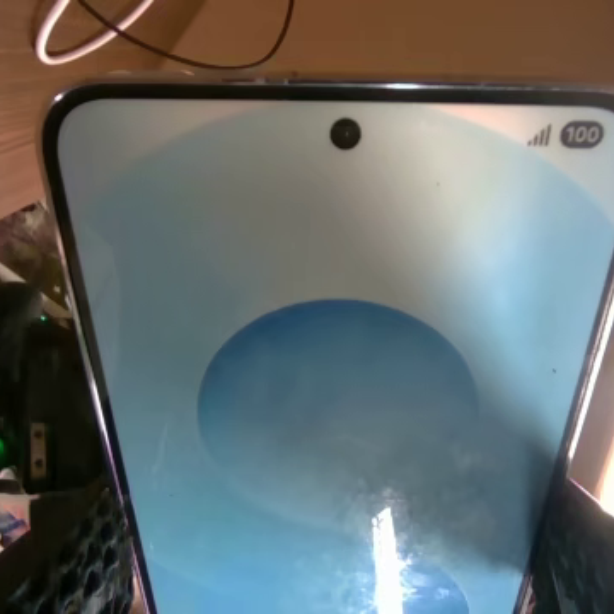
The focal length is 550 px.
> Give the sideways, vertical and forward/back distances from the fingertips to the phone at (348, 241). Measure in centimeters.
Right by 0.3 centimeters, then up by 5.0 centimeters, then back by 0.6 centimeters
